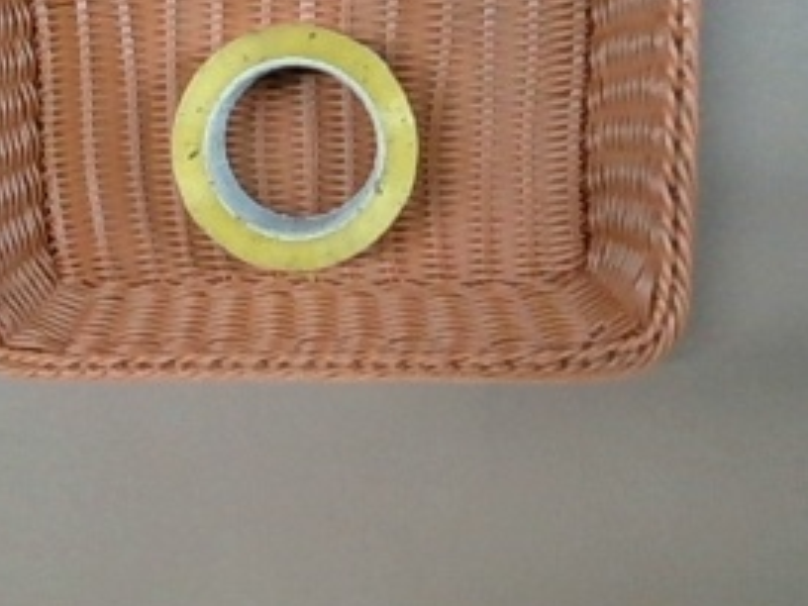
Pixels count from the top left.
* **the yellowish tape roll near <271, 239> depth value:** 53.4 cm
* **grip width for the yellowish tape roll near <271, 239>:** 11.1 cm
